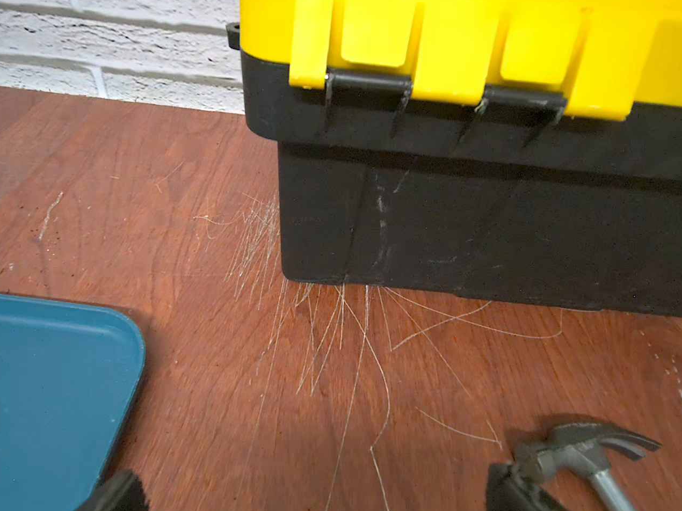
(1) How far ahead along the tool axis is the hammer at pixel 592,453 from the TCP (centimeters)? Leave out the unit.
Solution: 5.2
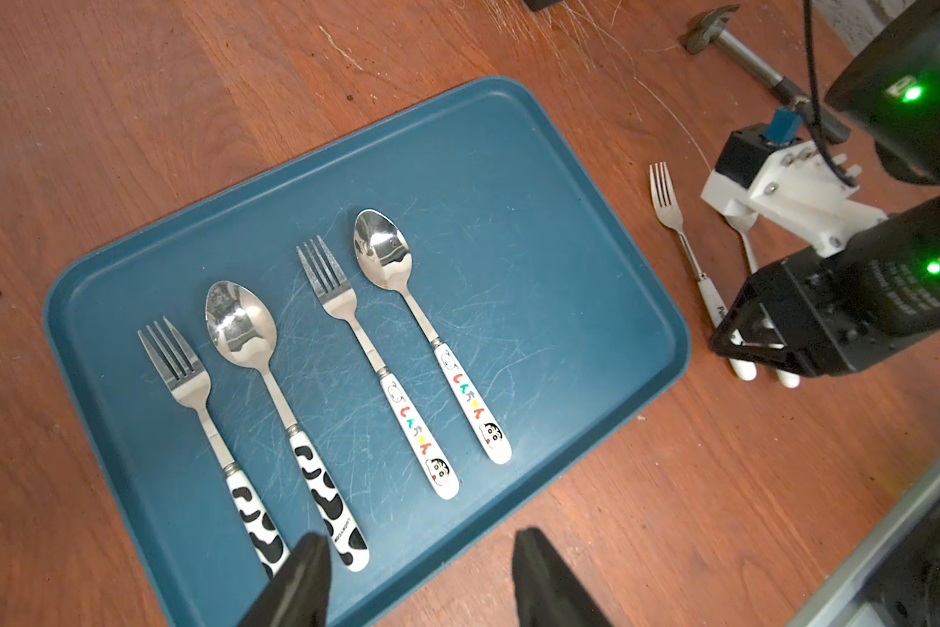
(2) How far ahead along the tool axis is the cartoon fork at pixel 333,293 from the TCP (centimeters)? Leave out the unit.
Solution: 18.4
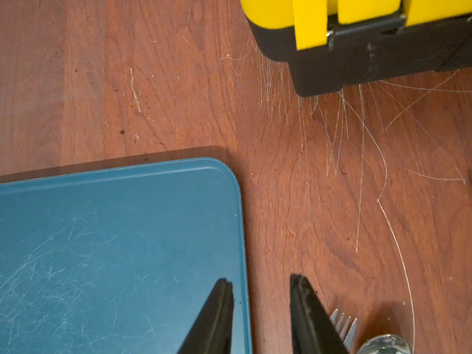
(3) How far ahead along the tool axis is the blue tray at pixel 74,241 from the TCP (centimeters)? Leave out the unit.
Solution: 12.7
